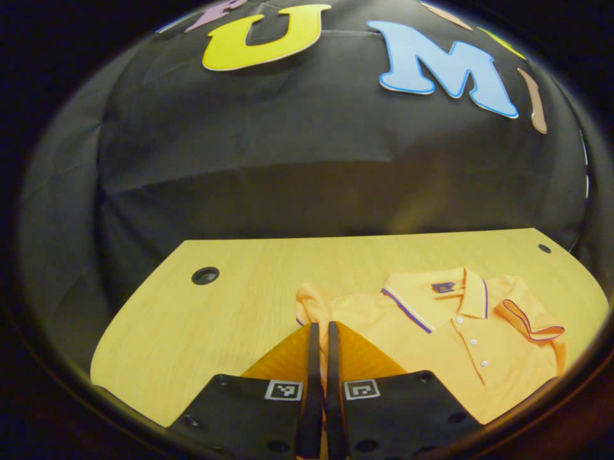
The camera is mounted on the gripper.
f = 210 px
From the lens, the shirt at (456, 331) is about 16cm away.
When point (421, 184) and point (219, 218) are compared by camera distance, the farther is point (219, 218).
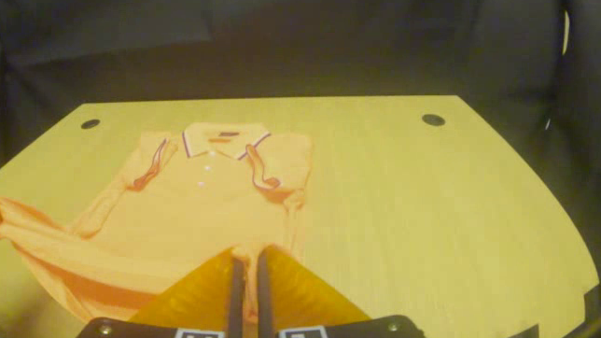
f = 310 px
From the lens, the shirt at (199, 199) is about 41cm away.
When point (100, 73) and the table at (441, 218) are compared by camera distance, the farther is point (100, 73).
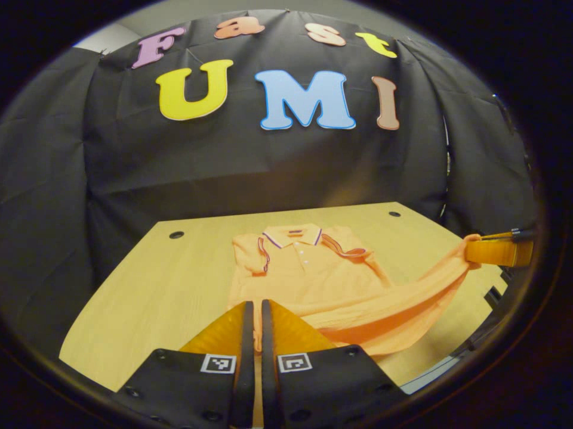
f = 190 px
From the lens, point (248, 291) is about 35cm away.
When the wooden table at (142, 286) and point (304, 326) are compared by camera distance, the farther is the wooden table at (142, 286).
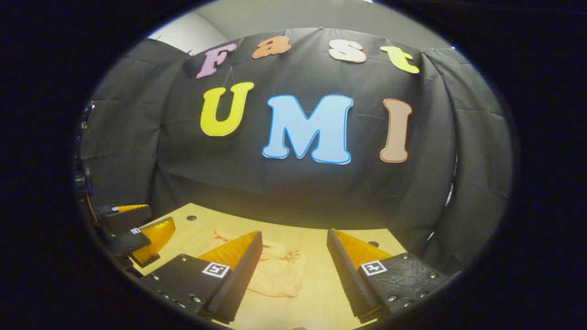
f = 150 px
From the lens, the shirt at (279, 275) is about 32cm away.
